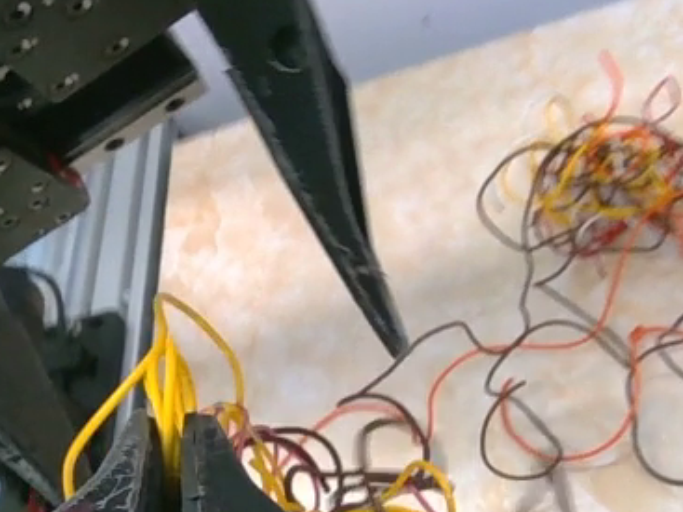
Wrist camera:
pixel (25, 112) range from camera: 7.7 in
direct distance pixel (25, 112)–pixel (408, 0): 17.9 in
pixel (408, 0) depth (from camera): 23.9 in
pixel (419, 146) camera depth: 21.1 in
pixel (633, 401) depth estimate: 15.2 in
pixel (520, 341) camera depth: 16.7 in
